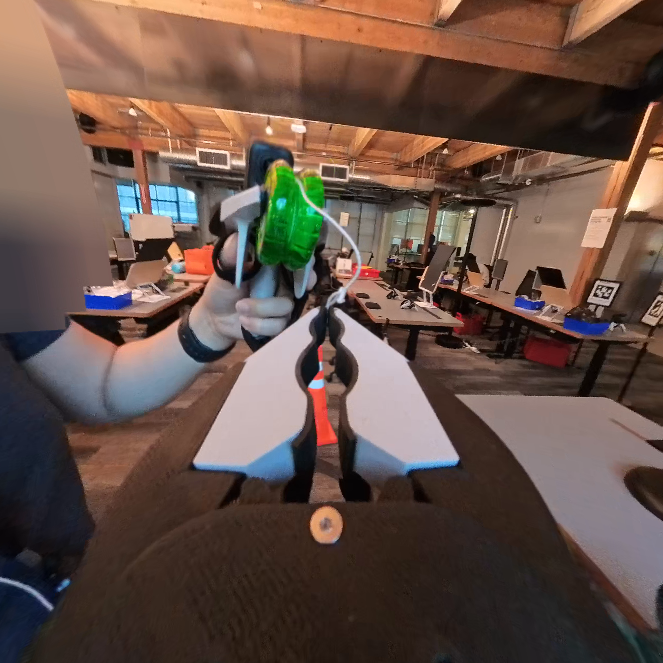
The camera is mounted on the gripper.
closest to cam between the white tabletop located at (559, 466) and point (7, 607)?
point (7, 607)
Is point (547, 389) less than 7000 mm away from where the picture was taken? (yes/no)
yes
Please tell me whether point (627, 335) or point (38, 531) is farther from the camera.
point (627, 335)
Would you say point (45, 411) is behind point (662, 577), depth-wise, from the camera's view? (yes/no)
no
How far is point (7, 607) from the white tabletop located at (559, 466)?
around 1109 mm
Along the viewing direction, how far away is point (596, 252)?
around 3319 mm
